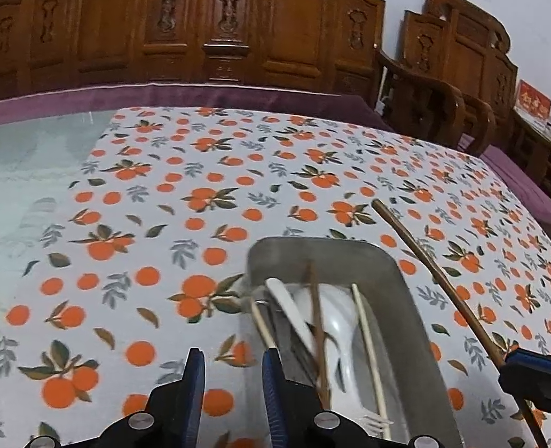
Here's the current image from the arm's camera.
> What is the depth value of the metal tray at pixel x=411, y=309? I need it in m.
Approximately 0.22 m.
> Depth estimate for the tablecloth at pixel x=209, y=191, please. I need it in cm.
Approximately 37 cm.
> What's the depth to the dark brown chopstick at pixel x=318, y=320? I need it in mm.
Approximately 230 mm.
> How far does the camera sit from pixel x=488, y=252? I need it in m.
Approximately 0.40 m.
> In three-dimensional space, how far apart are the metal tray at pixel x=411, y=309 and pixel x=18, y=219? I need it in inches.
Approximately 16 in.
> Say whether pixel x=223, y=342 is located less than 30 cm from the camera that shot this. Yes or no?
Yes.
